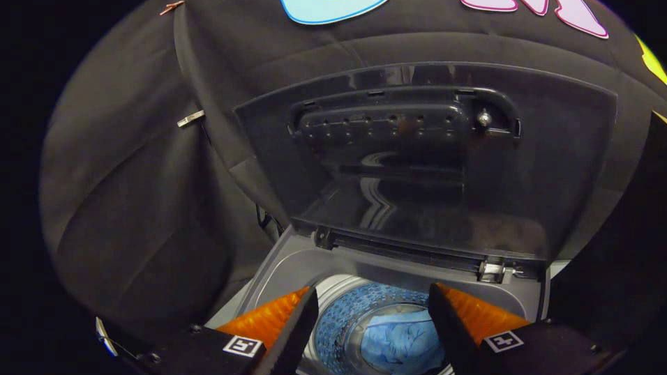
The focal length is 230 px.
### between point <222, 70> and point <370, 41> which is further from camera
Comparing how far point <222, 70> and point <370, 41> are from the camera, the farther is point <222, 70>.

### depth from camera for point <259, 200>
The range from the camera to point <259, 200> is 0.961 meters.

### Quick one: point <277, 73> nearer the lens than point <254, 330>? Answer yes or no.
no

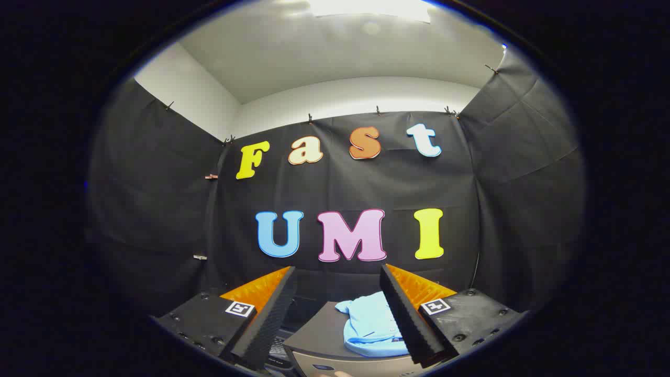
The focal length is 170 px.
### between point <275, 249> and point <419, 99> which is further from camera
Comparing how far point <275, 249> and point <419, 99> are from the camera, the farther is point <419, 99>.

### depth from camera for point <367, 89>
The range from the camera to point <367, 89> is 1.358 meters.

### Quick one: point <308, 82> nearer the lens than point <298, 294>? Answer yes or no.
no

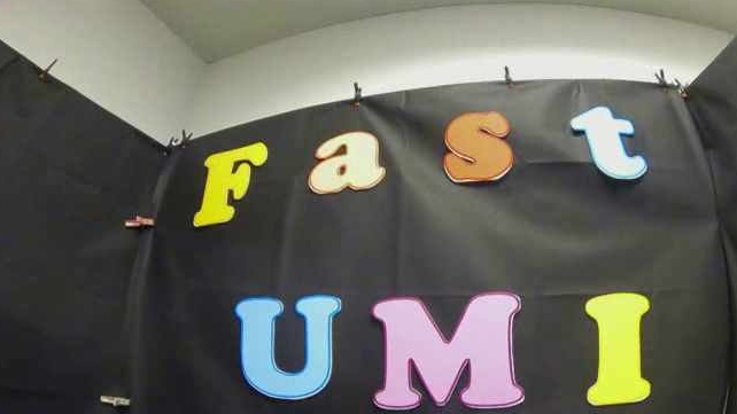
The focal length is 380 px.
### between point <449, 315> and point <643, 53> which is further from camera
Comparing how far point <449, 315> and point <643, 53> are from the camera, the farther is point <643, 53>.

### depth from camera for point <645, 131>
The range from the camera to point <645, 131> is 0.852 meters.

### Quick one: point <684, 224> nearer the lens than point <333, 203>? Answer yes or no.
yes

